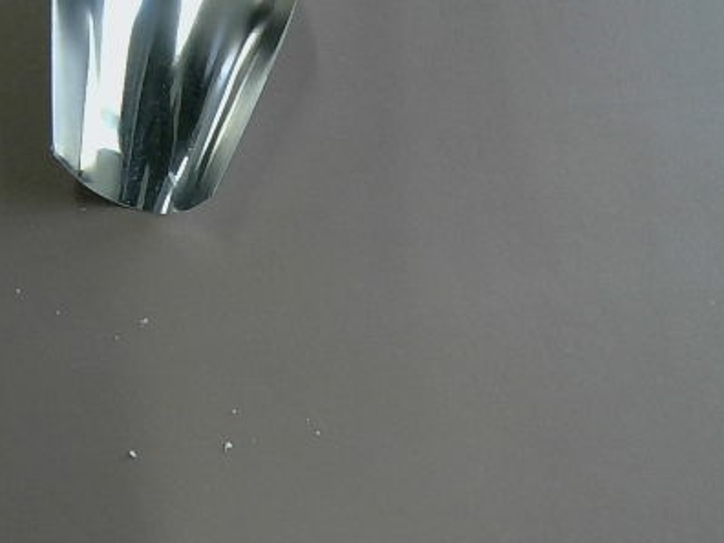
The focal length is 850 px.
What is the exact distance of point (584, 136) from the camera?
1.238ft

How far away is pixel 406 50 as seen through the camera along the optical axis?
37.4 cm

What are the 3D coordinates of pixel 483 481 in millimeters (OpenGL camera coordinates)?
(52, -90, -367)

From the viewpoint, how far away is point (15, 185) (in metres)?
0.359

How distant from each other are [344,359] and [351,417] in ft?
0.082

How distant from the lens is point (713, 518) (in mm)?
373

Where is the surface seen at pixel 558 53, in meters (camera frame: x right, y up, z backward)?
(0.089, 0.098, -0.378)

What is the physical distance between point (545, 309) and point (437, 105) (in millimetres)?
102

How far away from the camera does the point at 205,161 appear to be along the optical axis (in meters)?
0.349

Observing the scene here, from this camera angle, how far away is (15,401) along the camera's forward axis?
0.355m

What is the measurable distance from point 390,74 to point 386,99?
0.012m

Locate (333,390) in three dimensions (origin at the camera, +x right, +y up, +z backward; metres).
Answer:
(-0.012, -0.051, -0.365)

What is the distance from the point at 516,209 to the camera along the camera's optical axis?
1.226ft

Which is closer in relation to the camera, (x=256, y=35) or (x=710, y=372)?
(x=256, y=35)

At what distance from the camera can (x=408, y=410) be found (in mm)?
366

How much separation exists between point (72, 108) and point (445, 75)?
15.9 centimetres

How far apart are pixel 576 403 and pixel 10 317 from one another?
0.245 metres

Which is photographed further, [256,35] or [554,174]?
[554,174]

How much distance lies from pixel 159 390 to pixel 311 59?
0.158 metres

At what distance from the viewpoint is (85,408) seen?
1.170 feet
